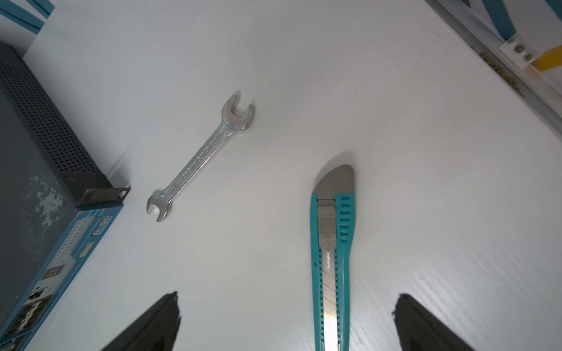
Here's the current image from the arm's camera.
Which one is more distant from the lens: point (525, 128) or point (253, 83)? Point (253, 83), it's more distant.
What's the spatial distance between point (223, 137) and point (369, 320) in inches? I get 7.5 in.
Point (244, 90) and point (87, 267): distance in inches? roughly 10.8 in
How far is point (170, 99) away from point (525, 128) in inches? That's roughly 11.6 in.
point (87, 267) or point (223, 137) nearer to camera Point (223, 137) is in front.
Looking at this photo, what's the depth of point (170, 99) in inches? Estimated at 9.3 in.
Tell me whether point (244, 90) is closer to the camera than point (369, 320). Nope
